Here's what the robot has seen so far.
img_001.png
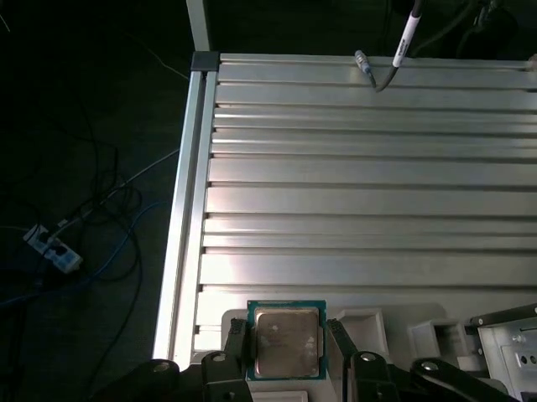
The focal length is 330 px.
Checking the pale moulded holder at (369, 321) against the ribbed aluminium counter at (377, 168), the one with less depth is the pale moulded holder.
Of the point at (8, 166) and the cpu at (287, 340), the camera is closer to the cpu at (287, 340).
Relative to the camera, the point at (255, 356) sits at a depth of 15 centimeters.
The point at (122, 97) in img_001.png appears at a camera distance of 150 centimeters.
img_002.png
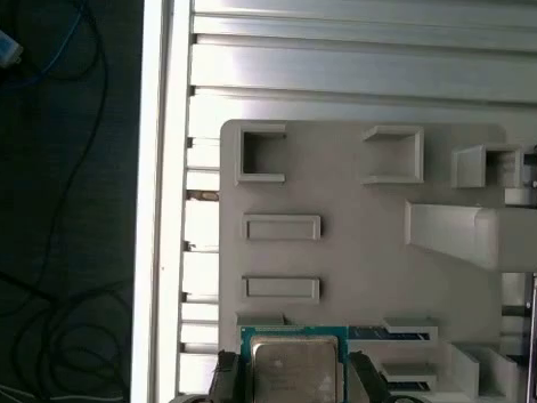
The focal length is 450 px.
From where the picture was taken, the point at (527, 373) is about 35 centimeters away.
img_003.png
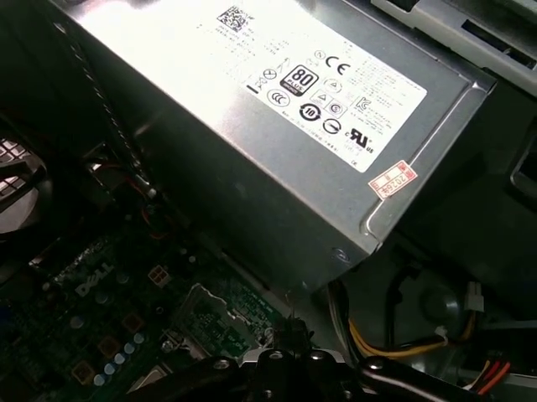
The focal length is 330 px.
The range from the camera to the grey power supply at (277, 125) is 10 centimeters.
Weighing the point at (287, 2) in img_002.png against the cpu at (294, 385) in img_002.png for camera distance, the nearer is the cpu at (294, 385) in img_002.png.
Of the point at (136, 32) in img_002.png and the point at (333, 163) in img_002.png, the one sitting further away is the point at (136, 32) in img_002.png.
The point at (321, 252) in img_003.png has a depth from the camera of 11 centimeters.
